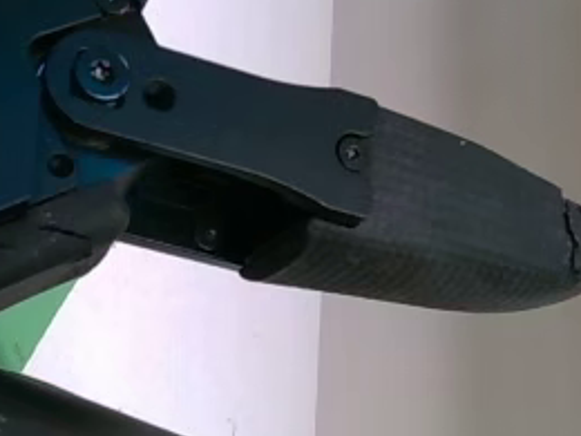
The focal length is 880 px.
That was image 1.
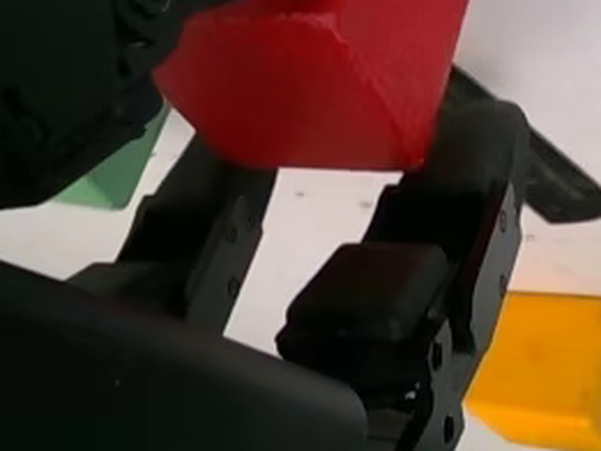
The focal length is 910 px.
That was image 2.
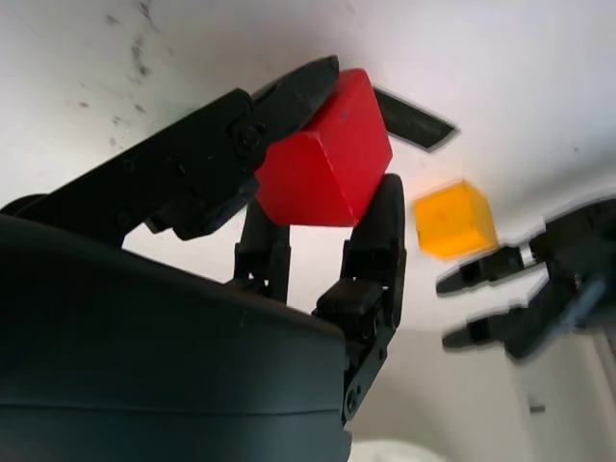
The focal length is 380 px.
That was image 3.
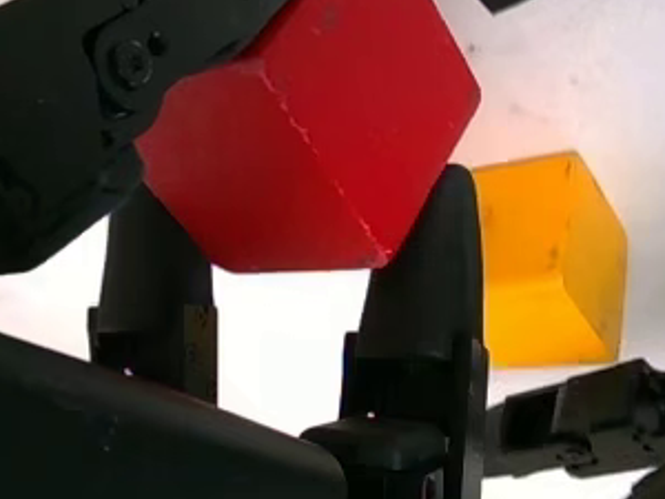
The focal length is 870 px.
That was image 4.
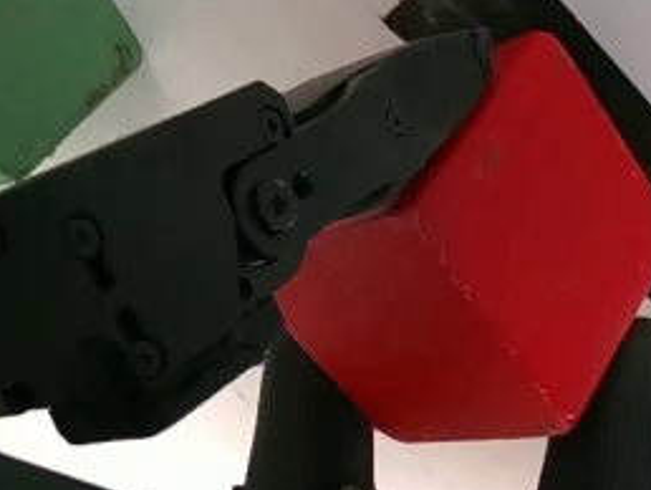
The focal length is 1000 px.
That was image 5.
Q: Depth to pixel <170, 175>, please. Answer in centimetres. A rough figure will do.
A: 9 centimetres
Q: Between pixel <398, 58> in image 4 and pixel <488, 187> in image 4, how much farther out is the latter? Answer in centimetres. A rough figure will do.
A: 12 centimetres
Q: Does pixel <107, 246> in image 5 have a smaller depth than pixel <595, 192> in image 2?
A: Yes
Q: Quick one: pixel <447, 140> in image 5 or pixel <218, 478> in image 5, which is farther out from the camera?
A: Pixel <218, 478> in image 5
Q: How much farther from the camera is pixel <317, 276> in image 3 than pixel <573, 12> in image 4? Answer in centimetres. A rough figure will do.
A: 30 centimetres
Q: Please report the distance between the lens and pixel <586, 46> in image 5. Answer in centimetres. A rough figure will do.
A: 17 centimetres
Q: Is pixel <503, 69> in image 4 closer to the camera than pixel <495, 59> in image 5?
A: No
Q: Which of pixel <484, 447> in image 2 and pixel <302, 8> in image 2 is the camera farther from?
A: Pixel <484, 447> in image 2
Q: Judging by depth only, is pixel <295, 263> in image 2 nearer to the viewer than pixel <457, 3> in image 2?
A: No
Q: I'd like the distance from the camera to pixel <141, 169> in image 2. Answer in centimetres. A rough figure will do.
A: 26 centimetres
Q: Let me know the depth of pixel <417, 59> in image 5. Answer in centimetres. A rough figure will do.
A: 12 centimetres
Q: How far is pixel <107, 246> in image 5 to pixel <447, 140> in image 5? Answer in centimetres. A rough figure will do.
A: 5 centimetres
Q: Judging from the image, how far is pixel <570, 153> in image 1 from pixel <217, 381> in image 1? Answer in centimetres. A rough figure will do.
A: 73 centimetres
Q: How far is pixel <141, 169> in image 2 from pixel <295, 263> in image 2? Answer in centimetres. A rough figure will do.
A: 14 centimetres
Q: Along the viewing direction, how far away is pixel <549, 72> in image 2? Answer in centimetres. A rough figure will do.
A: 21 centimetres
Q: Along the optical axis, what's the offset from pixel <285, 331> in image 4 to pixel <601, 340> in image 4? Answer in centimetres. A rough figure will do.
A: -16 centimetres
